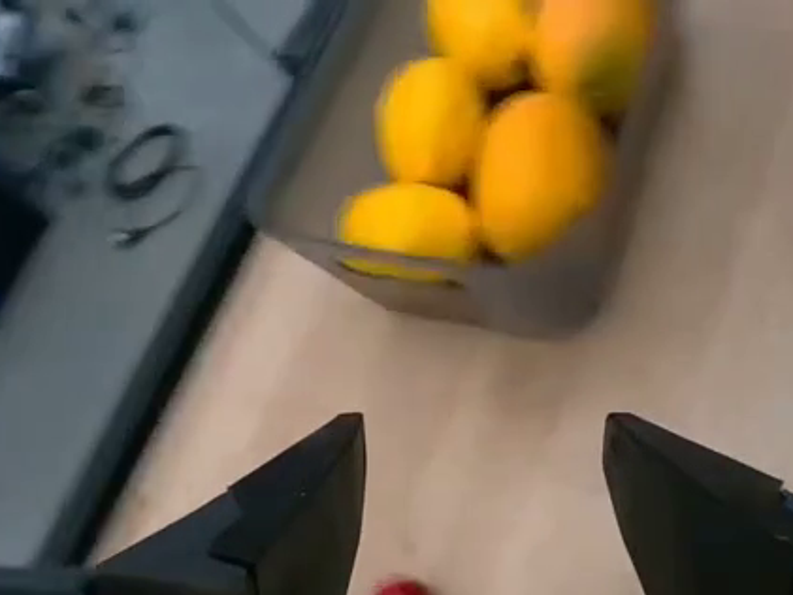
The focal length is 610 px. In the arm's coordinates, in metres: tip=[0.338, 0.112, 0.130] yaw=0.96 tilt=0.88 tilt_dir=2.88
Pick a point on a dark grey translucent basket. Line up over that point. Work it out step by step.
Dark grey translucent basket: at (534, 298)
Where the gripper would land: (605, 550)
Offset right in the picture ≈ -0.009 m
Offset up in the picture ≈ 0.084 m
Picture right, in the arm's axes = (cos(yaw), sin(yaw)) = (cos(0.96), sin(0.96)) = (0.574, 0.819)
Picture up, in the arm's axes = (-sin(yaw), cos(yaw)) = (-0.819, 0.574)
Move = offset right * picture right + offset up * picture up = -0.009 * (0.574, 0.819) + 0.084 * (-0.819, 0.574) = (-0.074, 0.041) m
New position = tip + move = (0.338, 0.112) + (-0.074, 0.041) = (0.264, 0.153) m
Distance to move = sqrt((-0.074)^2 + 0.041^2) = 0.085 m
Lined up before the move (within 0.02 m)? 0.085 >= 0.02, so no
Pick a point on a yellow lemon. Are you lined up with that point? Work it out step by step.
Yellow lemon: at (430, 104)
Where the gripper would land: (605, 550)
Offset right in the picture ≈ -0.042 m
Offset up in the picture ≈ 0.183 m
Picture right, in the arm's axes = (cos(yaw), sin(yaw)) = (cos(0.96), sin(0.96)) = (0.574, 0.819)
Picture up, in the arm's axes = (-sin(yaw), cos(yaw)) = (-0.819, 0.574)
Move = offset right * picture right + offset up * picture up = -0.042 * (0.574, 0.819) + 0.183 * (-0.819, 0.574) = (-0.174, 0.071) m
New position = tip + move = (0.338, 0.112) + (-0.174, 0.071) = (0.164, 0.183) m
Distance to move = sqrt((-0.174)^2 + 0.071^2) = 0.188 m
Lined up (within 0.02 m)? 0.188 >= 0.02, so no
